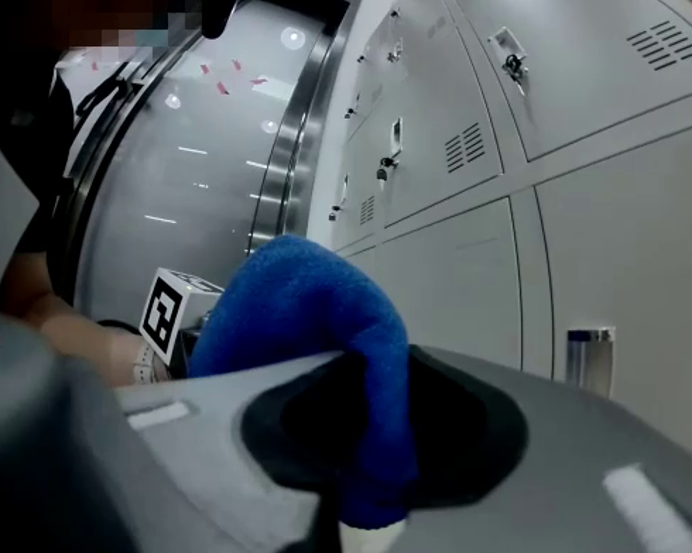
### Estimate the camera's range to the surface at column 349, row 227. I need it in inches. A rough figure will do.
In this image, the depth of the surface at column 349, row 227 is roughly 24 inches.

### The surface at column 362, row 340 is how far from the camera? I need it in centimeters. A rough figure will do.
The surface at column 362, row 340 lies at roughly 10 centimeters from the camera.

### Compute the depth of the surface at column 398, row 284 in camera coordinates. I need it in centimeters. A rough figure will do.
Measured from the camera, the surface at column 398, row 284 is 37 centimeters away.

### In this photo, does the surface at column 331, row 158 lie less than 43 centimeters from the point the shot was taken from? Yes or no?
no

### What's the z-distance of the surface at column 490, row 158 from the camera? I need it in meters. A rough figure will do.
Measured from the camera, the surface at column 490, row 158 is 0.20 meters away.

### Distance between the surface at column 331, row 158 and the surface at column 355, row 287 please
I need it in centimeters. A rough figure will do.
Straight-line distance, the surface at column 331, row 158 to the surface at column 355, row 287: 81 centimeters.

